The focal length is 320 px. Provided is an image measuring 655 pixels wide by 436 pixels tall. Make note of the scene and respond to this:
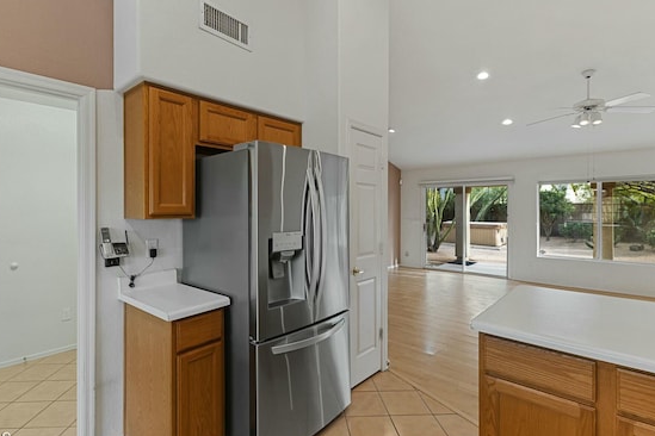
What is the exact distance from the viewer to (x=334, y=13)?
8.20 feet

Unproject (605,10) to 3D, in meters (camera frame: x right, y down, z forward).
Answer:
(2.64, -1.99, 3.19)

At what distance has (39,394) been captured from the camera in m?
2.35

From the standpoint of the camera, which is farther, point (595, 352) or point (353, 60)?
point (353, 60)

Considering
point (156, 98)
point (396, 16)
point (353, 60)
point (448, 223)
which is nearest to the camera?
point (156, 98)

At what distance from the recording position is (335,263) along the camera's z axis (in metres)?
2.17

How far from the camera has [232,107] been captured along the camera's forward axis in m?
2.22

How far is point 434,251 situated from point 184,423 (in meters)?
7.36

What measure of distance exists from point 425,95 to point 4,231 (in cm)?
520

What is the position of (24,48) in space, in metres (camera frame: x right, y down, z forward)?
(-1.62, -0.91, 1.58)

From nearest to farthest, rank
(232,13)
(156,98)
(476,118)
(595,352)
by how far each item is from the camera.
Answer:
(595,352), (156,98), (232,13), (476,118)

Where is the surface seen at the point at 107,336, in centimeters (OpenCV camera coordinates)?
(-135, 73, 192)

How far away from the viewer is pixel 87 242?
1.81m

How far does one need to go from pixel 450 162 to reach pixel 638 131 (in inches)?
118

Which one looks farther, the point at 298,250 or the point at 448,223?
the point at 448,223

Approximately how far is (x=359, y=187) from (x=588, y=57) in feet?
10.5

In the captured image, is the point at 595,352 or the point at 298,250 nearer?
the point at 595,352

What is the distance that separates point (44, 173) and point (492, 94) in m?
5.46

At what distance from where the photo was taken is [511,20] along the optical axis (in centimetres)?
343

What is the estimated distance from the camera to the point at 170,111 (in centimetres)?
187

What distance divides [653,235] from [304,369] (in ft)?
22.5

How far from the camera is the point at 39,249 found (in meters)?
2.88

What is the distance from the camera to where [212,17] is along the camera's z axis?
2051 millimetres
